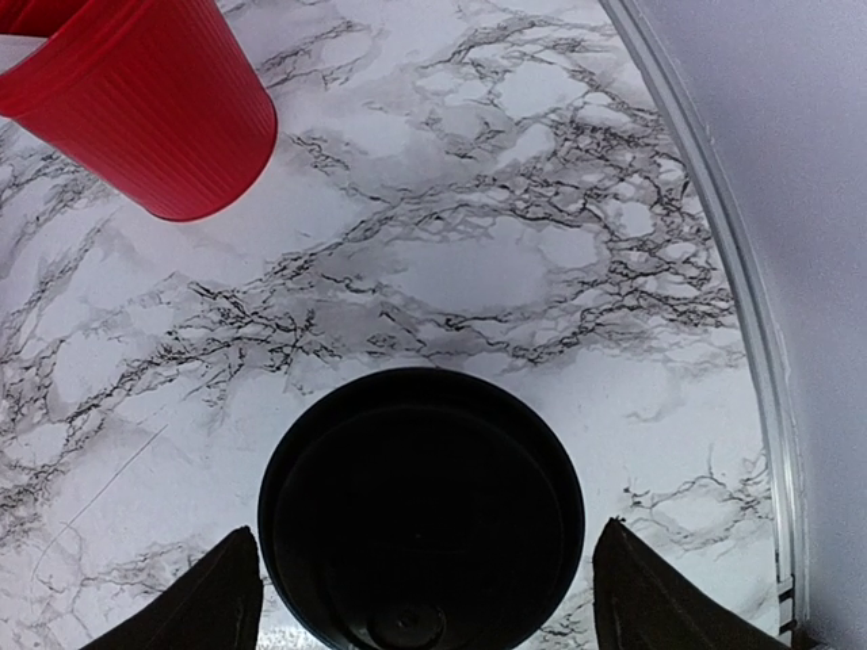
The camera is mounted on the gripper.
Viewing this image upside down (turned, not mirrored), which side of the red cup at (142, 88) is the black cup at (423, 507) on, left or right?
Left.

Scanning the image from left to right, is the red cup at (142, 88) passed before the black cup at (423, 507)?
Yes.

